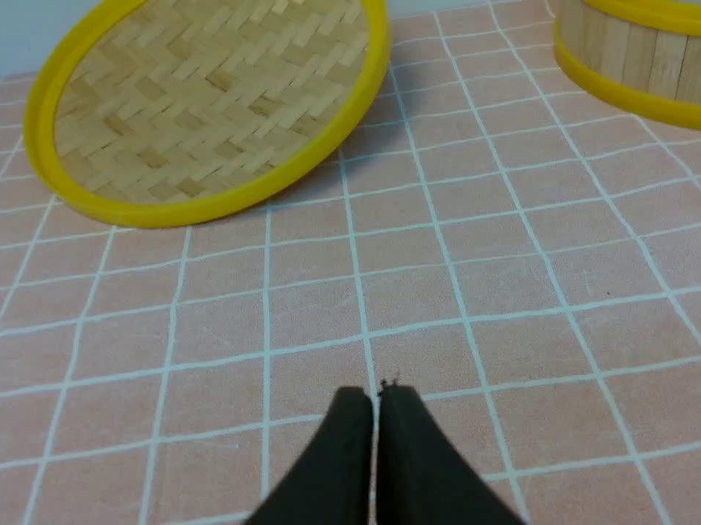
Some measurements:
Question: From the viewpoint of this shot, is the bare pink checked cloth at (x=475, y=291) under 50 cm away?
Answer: Yes.

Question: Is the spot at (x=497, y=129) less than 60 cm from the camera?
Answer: Yes.

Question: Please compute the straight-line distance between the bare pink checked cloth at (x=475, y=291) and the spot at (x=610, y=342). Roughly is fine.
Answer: From the bare pink checked cloth at (x=475, y=291) to the spot at (x=610, y=342) it is 7 cm.

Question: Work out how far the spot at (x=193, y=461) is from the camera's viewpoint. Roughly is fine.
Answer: The spot at (x=193, y=461) has a depth from the camera of 27 cm.

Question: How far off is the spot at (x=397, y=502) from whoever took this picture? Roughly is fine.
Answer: In camera coordinates, the spot at (x=397, y=502) has a depth of 9 cm.

